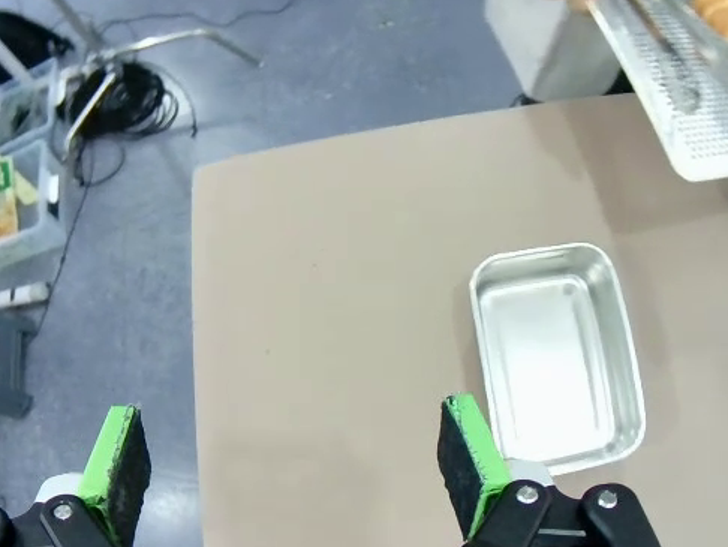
* **the point at (593, 180) depth from viewpoint:** 0.52 m
* **the point at (5, 29) camera range:** 1.69 m
* **more distant of the point at (152, 450) / the point at (41, 111):** the point at (41, 111)
* **the point at (177, 212) distance from lens:** 1.60 m
* **distance between the point at (448, 131) and the point at (177, 212):** 1.23 m
* **the point at (391, 93) camera distance:** 1.66 m
